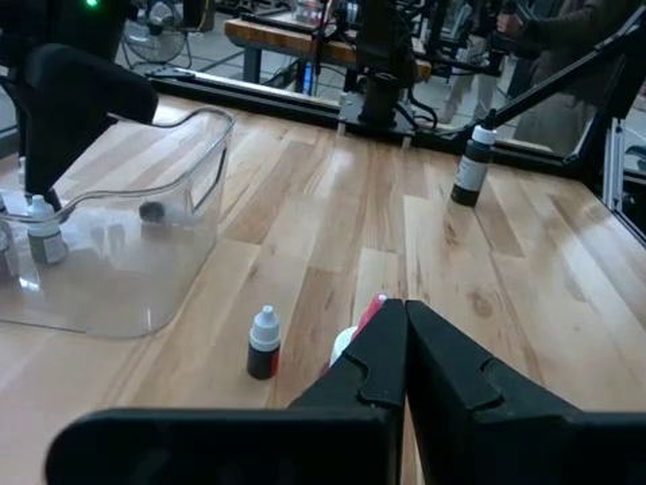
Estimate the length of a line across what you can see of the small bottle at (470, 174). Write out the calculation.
Actual size: about 9.7 cm
Endpoints: (462, 204), (484, 128)
Size in pixels = sqrt((484 - 462)^2 + (204 - 128)^2) = 79 px
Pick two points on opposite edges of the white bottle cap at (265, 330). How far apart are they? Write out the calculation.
Actual size: about 2.7 cm
Endpoints: (265, 305), (265, 350)
Size in pixels = 350 - 305 = 45 px
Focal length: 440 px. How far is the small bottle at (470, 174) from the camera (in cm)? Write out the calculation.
Depth = focal length * actual size / size in pixels = 440 * 9.7 / 79 = 54.0 cm
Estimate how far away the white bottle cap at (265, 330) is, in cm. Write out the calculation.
Depth = focal length * actual size / size in pixels = 440 * 2.7 / 45 = 26.4 cm
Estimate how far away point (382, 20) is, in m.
0.604
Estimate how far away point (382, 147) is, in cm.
68.6
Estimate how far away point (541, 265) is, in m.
0.464
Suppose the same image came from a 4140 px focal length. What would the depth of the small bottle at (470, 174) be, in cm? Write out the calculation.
Depth = focal length * actual size / size in pixels = 4140 * 9.7 / 79 = 508.3 cm
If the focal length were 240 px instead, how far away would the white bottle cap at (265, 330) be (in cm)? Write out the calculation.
Depth = focal length * actual size / size in pixels = 240 * 2.7 / 45 = 14.4 cm
